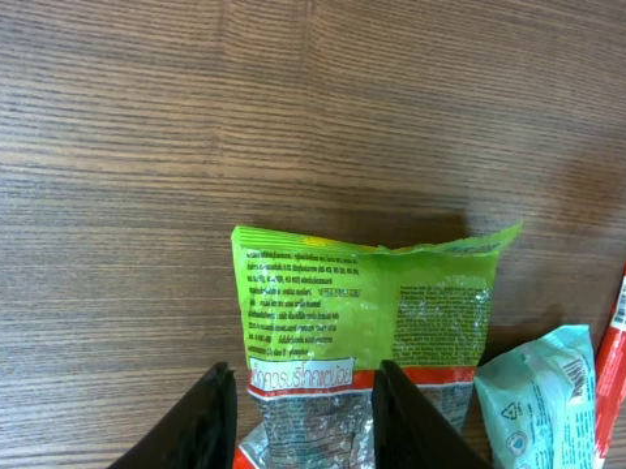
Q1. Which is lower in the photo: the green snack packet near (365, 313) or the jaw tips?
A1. In the photo, the jaw tips appear lower than the green snack packet near (365, 313).

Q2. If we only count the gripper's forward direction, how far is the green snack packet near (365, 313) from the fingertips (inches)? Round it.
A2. Roughly 3 inches ahead of the tips.

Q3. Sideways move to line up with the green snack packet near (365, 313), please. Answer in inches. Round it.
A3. Around 1 inch right.

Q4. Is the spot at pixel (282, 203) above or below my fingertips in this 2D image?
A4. In the 2D image, the spot at pixel (282, 203) is above the fingertips.

